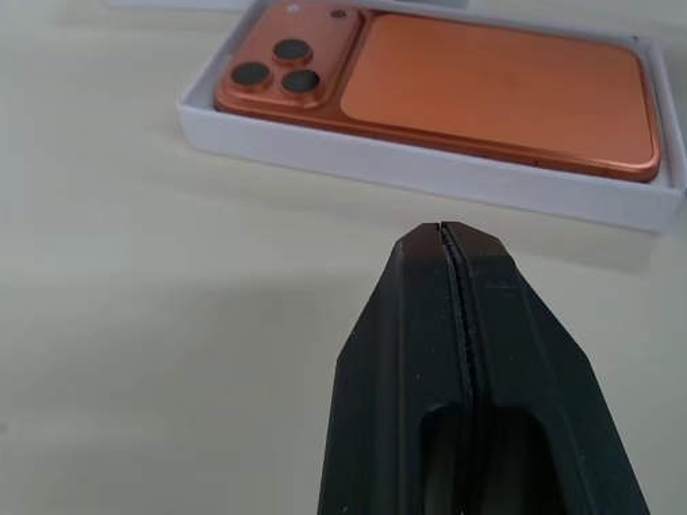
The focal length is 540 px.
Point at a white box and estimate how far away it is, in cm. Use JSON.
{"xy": [632, 204], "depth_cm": 17.7}
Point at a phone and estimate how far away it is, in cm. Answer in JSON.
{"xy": [467, 88], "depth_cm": 19.9}
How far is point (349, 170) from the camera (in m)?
0.192
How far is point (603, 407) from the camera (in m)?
0.060
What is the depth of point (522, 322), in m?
0.067
